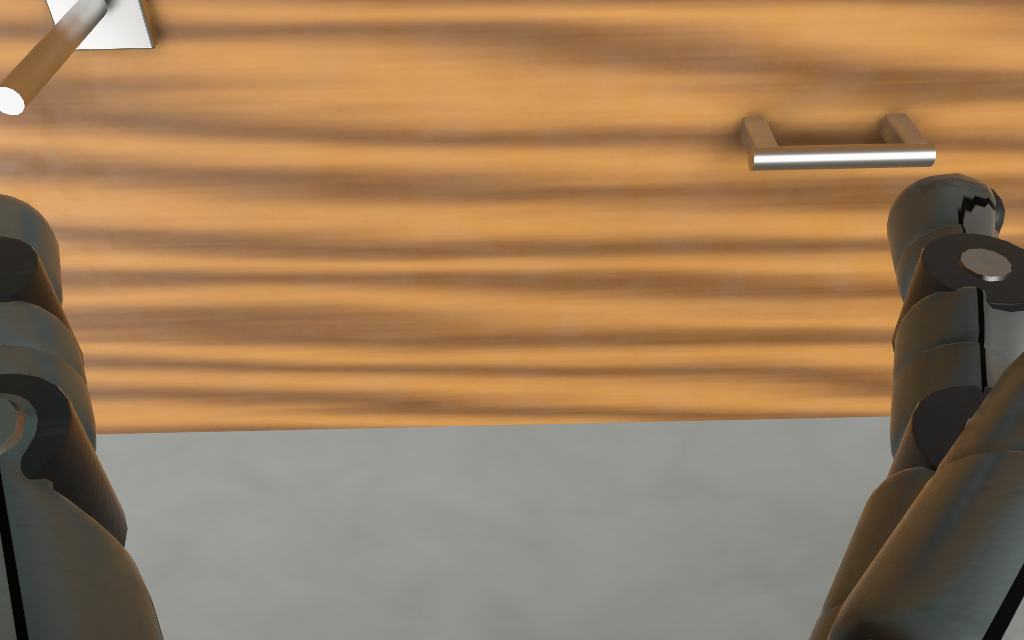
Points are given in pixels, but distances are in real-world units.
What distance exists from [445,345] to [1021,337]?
677mm

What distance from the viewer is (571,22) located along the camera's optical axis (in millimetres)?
580

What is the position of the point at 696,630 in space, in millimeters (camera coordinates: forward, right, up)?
(2459, 509, -857)

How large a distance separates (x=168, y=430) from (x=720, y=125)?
0.559m

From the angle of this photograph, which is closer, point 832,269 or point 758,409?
point 832,269

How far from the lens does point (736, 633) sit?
247.2cm

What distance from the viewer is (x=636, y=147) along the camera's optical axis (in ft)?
2.103

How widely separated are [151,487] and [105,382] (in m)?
1.364

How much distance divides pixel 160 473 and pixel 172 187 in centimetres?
150.8

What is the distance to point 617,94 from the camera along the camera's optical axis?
0.614 metres

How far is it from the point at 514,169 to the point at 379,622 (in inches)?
79.48

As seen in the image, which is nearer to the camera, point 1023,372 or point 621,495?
point 1023,372

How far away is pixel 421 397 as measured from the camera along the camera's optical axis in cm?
80.3

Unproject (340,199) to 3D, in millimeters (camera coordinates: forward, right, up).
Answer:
(666, -128, 90)

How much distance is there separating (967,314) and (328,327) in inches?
26.90

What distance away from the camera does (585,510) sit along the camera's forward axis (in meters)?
2.105

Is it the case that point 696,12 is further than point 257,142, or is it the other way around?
point 257,142

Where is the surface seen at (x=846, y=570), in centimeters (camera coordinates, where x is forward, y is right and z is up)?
(7.6, 2.8, -2.1)

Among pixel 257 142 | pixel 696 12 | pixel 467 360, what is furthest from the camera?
pixel 467 360

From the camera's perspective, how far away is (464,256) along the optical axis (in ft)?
2.302

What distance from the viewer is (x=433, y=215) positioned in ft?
2.218

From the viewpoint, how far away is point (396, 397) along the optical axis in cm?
80.2

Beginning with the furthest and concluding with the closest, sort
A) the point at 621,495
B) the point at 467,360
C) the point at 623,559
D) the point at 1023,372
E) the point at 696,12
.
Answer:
1. the point at 623,559
2. the point at 621,495
3. the point at 467,360
4. the point at 696,12
5. the point at 1023,372
